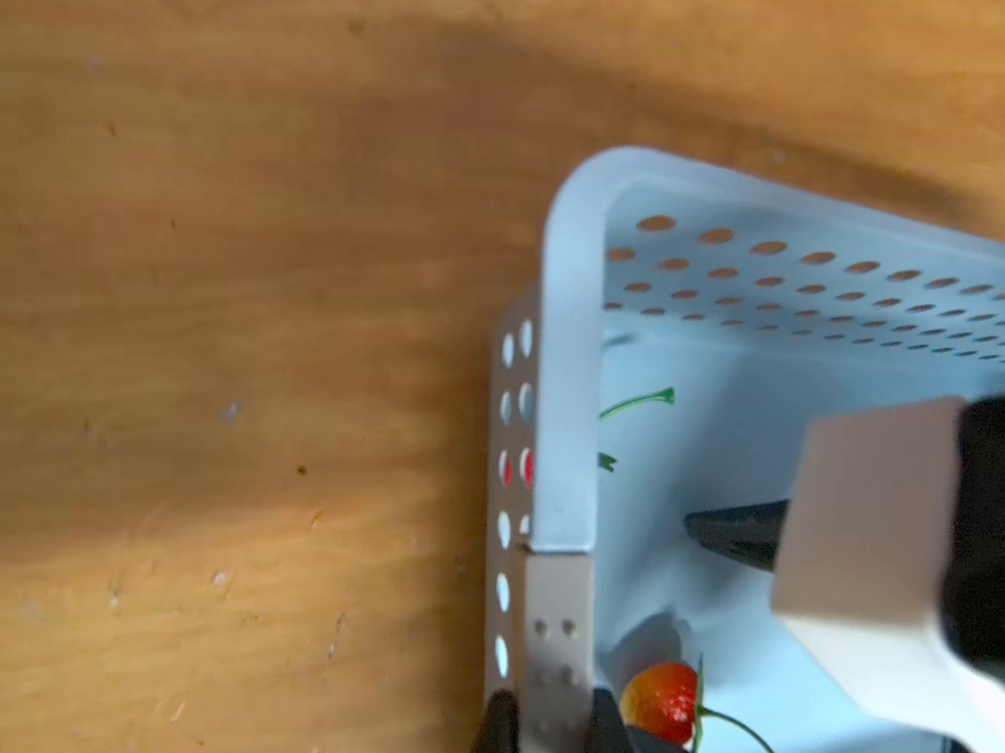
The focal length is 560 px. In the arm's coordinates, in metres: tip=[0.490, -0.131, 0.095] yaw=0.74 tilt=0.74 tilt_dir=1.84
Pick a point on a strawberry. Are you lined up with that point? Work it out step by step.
Strawberry: at (662, 699)
Where the gripper would land if it went straight down: (531, 711)
Error right in the picture: about 0.068 m
Error up in the picture: about -0.024 m (as if seen from straight overhead; perspective puts the point's pixel above the landing spot)
Picture right, in the arm's axes = (cos(yaw), sin(yaw)) = (cos(0.74), sin(0.74)) = (0.738, 0.674)
Picture up, in the arm's axes = (-sin(yaw), cos(yaw)) = (-0.674, 0.738)
Move = error right * picture right + error up * picture up = 0.068 * (0.738, 0.674) + (-0.024) * (-0.674, 0.738) = (0.066, 0.028) m
New position = tip + move = (0.490, -0.131) + (0.066, 0.028) = (0.556, -0.103) m
Length of the move = sqrt(0.066^2 + 0.028^2) = 0.072 m
Lined up (within 0.02 m)? 0.072 >= 0.02, so no
